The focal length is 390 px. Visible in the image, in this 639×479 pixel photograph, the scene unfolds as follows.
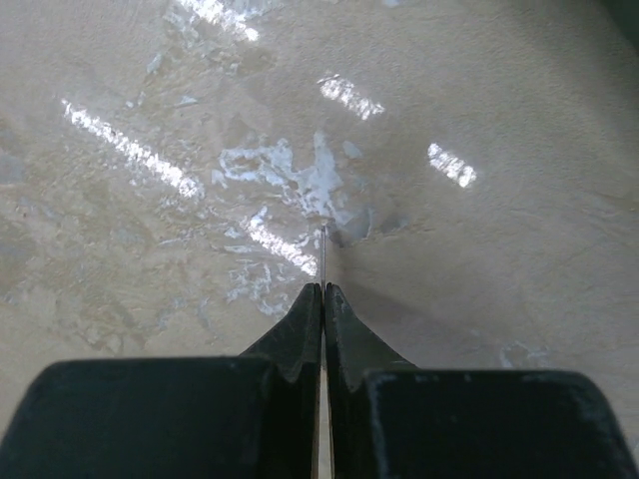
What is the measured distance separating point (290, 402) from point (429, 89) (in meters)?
0.129

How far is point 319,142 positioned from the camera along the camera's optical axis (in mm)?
152

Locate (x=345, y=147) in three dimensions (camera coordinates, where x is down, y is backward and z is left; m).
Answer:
(-0.038, -0.151, -0.007)

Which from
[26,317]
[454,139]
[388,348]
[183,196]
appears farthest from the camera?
[26,317]

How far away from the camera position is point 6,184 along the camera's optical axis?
17.5cm

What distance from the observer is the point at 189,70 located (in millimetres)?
152

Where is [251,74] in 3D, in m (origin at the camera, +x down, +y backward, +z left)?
(-0.066, -0.149, 0.029)

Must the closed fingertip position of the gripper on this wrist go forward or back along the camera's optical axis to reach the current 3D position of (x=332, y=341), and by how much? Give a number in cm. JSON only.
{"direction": "back", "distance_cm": 5.9}

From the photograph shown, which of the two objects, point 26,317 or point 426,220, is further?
point 26,317

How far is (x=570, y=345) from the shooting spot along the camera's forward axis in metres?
0.158

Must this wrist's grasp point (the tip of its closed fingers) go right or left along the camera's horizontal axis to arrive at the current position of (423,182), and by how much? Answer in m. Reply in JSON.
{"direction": "right", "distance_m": 0.038}

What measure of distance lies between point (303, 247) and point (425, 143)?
2.50 inches

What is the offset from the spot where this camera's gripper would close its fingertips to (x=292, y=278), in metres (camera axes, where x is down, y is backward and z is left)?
(-0.004, -0.018, 0.014)

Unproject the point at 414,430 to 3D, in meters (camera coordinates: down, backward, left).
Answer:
(0.014, -0.030, -0.007)

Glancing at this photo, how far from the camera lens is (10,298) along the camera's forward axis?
0.625ft

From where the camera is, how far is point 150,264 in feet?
0.575

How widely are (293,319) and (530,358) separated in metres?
0.113

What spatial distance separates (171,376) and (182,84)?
0.488ft

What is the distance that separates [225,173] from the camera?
0.526 ft

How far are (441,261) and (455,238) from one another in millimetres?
11

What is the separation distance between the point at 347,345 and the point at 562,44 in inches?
5.02

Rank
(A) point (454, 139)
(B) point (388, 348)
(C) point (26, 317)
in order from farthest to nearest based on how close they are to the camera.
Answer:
(C) point (26, 317) > (A) point (454, 139) > (B) point (388, 348)

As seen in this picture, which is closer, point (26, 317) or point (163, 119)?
point (163, 119)

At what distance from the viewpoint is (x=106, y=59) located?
0.156 m

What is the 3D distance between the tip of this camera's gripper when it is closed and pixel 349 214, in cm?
3.3

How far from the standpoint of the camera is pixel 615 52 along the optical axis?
13.1 centimetres

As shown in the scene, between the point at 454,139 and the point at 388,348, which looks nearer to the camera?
the point at 388,348
